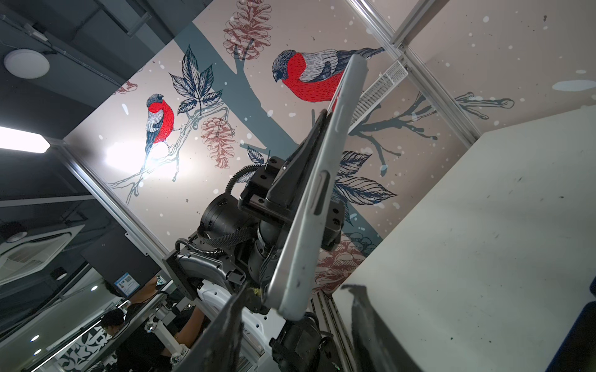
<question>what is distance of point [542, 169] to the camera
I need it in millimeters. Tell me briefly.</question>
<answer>Roughly 422 mm from the viewpoint.</answer>
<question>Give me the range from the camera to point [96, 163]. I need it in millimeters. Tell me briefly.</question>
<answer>The camera is 679 mm from point [96, 163].</answer>
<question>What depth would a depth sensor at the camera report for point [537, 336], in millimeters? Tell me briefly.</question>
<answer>It's about 254 mm away.</answer>
